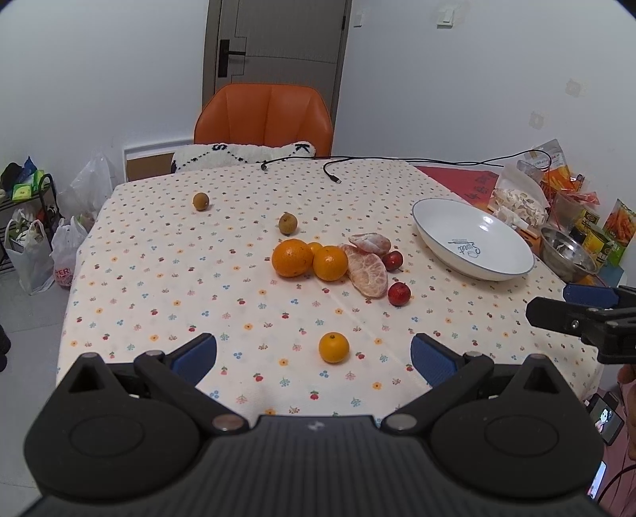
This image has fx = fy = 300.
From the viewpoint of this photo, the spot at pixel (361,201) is 50.8 cm away.
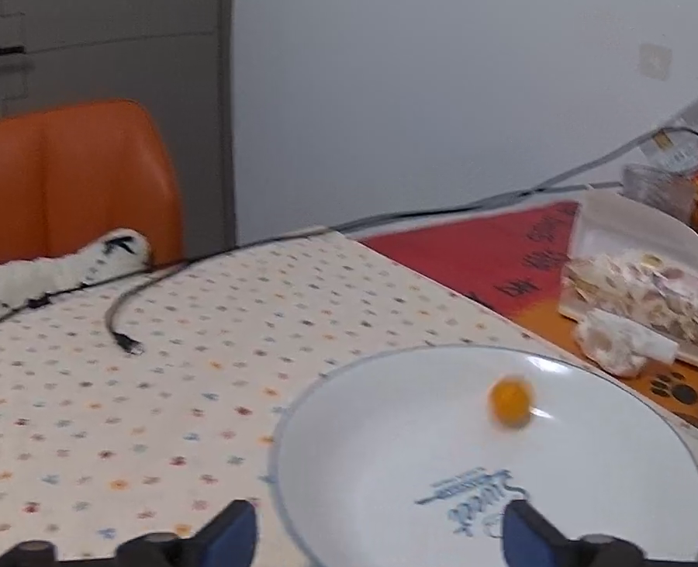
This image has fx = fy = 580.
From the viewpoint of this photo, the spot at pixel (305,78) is 147.3 cm away.
